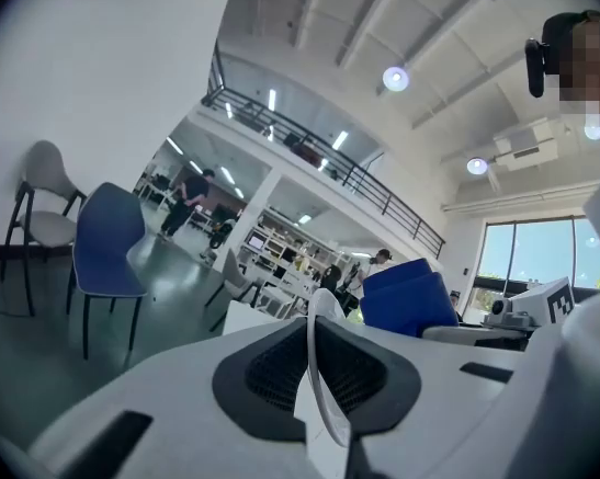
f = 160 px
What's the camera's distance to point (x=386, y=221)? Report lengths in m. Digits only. 3.61
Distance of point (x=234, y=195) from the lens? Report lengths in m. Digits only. 6.92
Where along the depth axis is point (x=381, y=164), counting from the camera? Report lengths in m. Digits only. 4.07
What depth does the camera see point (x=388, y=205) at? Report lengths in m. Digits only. 4.00
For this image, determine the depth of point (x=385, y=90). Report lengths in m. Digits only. 3.39
